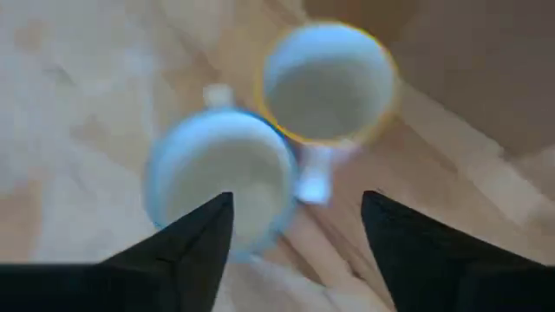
1. Is it the case that the point at (117,159) lies farther from the camera than the point at (47,42)?
[1] Yes [2] No
2
2. Is it the case that the point at (151,196) lies farther from the camera than the point at (420,22)?
[1] Yes [2] No
2
3. Is it the case that the point at (171,185) lies farther from the camera than the point at (350,216)?
[1] Yes [2] No
2
4. How far does the point at (487,143) lie from the point of view of this shot?
[1] 254 mm [2] 168 mm
1
5. How far is the point at (171,185) from the point at (117,159)?
[1] 304 mm [2] 208 mm [3] 142 mm [4] 97 mm
3
